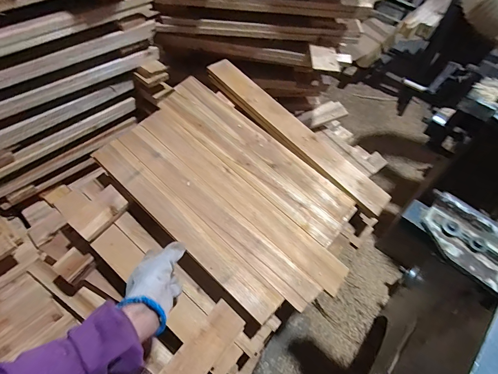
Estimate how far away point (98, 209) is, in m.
0.614
